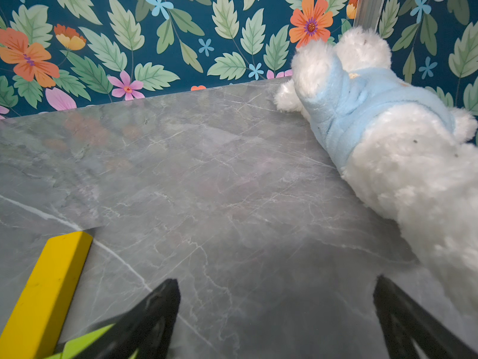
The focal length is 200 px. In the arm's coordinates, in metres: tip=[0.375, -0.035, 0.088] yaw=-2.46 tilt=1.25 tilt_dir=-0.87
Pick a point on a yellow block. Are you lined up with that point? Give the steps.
Yellow block: pixel (29, 337)
Spot straight below the gripper: (275, 327)
Error right in the picture ~ -0.167 m
Error up in the picture ~ -0.009 m
Picture right, in the arm's axes = (cos(yaw), sin(yaw)) = (cos(-2.46), sin(-2.46)) = (-0.777, -0.630)
Picture up, in the arm's axes = (-sin(yaw), cos(yaw)) = (0.630, -0.777)
Move = error right * picture right + error up * picture up = -0.167 * (-0.777, -0.630) + (-0.009) * (0.630, -0.777) = (0.124, 0.112) m
New position = tip + move = (0.375, -0.035) + (0.124, 0.112) = (0.499, 0.077) m
Distance to move = sqrt(0.124**2 + 0.112**2) = 0.167 m
Lined up (within 0.02 m)? 0.167 >= 0.02, so no
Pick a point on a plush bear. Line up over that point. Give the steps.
Plush bear: pixel (465, 203)
Spot straight below the gripper: (275, 327)
Error right in the picture ~ 0.098 m
Error up in the picture ~ 0.030 m
Picture right, in the arm's axes = (cos(yaw), sin(yaw)) = (cos(-2.46), sin(-2.46)) = (-0.777, -0.630)
Picture up, in the arm's axes = (-sin(yaw), cos(yaw)) = (0.630, -0.777)
Move = error right * picture right + error up * picture up = 0.098 * (-0.777, -0.630) + 0.030 * (0.630, -0.777) = (-0.057, -0.085) m
New position = tip + move = (0.375, -0.035) + (-0.057, -0.085) = (0.318, -0.120) m
Distance to move = sqrt((-0.057)**2 + (-0.085)**2) = 0.102 m
Already lined up (within 0.02 m)? 0.102 >= 0.02, so no
